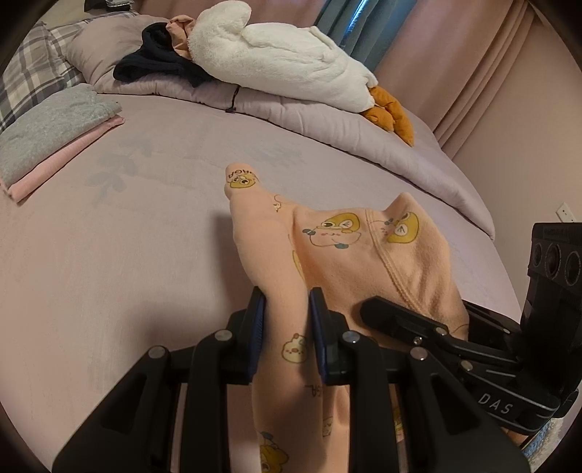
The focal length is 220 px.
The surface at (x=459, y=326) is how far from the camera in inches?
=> About 4.2 inches.
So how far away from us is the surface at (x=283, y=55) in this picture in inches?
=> About 12.4 inches.
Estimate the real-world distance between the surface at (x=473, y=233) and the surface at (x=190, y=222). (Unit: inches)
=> About 31.2 inches.
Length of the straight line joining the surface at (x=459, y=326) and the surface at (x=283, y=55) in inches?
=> About 18.3 inches.
